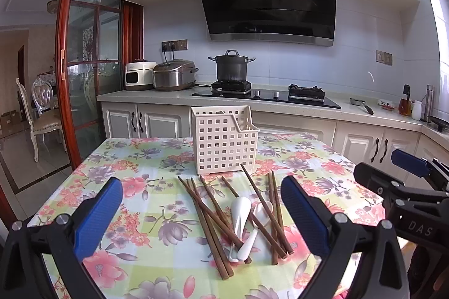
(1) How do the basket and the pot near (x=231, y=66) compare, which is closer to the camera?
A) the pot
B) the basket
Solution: B) the basket
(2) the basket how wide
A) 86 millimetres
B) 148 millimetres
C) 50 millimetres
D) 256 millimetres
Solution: B) 148 millimetres
